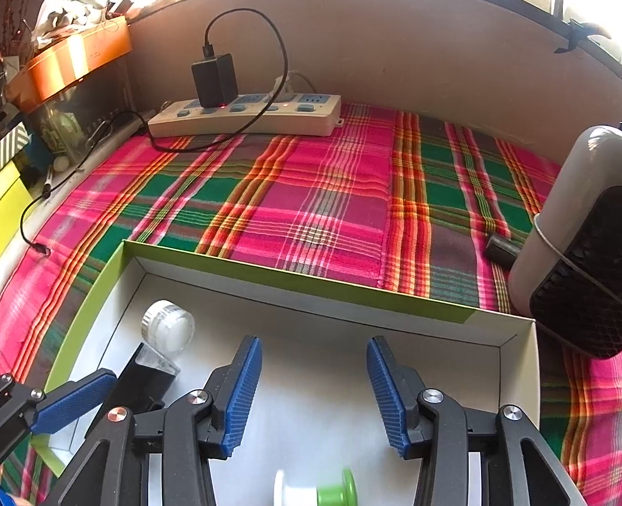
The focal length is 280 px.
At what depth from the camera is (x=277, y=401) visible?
0.122m

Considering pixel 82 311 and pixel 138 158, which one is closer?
pixel 82 311

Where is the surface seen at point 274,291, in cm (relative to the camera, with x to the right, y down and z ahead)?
(-1.9, 2.0, 14.4)

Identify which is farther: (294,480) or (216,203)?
(216,203)

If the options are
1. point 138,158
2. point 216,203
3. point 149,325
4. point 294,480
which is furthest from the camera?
point 138,158

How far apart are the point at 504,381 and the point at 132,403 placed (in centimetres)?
19.1

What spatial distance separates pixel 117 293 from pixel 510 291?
0.247 m

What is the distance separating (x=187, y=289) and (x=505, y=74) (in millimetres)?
421

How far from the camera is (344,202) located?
21.2 cm

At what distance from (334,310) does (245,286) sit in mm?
49

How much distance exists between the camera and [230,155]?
26.7 centimetres

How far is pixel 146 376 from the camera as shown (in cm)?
10.7

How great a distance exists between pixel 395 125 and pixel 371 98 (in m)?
0.073

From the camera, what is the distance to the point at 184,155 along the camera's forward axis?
0.924 feet

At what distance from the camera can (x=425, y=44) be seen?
258 mm

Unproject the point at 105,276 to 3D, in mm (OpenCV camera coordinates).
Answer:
(-123, 12, 134)

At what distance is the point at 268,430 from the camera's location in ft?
0.369

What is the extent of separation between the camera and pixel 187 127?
304 millimetres

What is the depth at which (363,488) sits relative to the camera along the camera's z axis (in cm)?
9.2

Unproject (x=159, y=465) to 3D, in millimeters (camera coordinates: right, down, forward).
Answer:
(-79, 107, 97)

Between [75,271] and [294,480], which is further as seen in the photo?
[75,271]

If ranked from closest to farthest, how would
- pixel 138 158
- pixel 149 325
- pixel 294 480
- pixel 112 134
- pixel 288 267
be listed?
pixel 294 480, pixel 149 325, pixel 288 267, pixel 138 158, pixel 112 134

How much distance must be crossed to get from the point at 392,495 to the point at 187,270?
0.534ft
